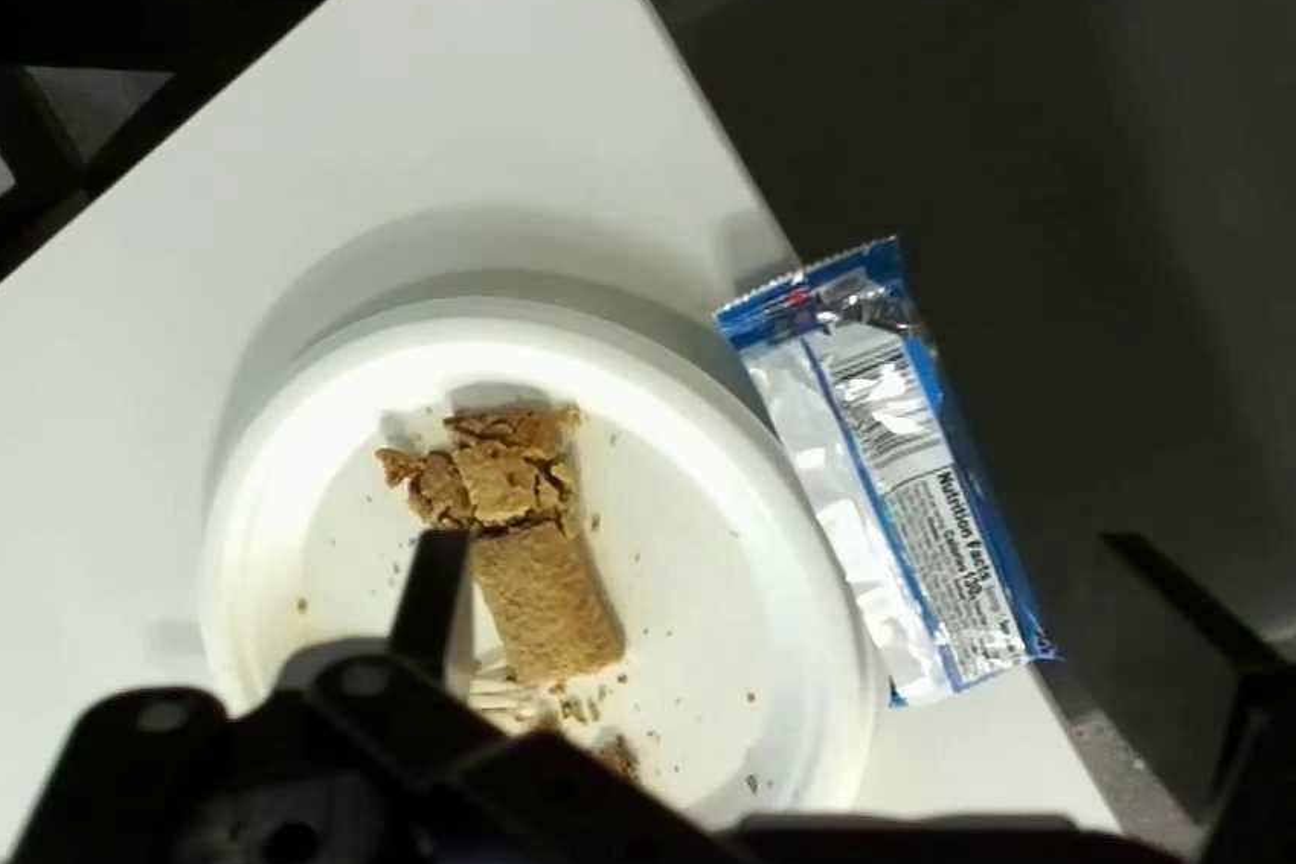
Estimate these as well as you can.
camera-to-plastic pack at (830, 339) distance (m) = 0.257
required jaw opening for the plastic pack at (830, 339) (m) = 0.041
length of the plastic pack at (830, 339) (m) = 0.120
